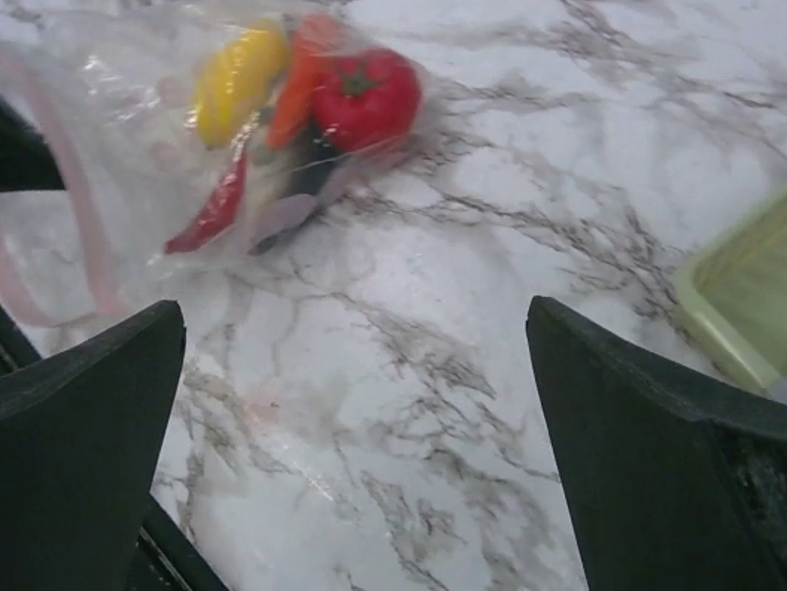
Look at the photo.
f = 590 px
Prompt: Which direction, right or left, in the image should the red tomato at (365, 97) be carried to place it onto the red chili at (210, 212)?
Response: Left

Prompt: A lid slides in horizontally and hides the red chili at (210, 212) only after hiding the red tomato at (365, 97). From which side of the image does it enter: right or left?
Response: Right

Prompt: If this photo were rotated 90 degrees counterclockwise, would the yellow lemon end up nearer the top or bottom?
Response: Bottom

Prompt: Which side of the frame should the arm head for if it wants to touch the yellow lemon: right or left?
Response: Left

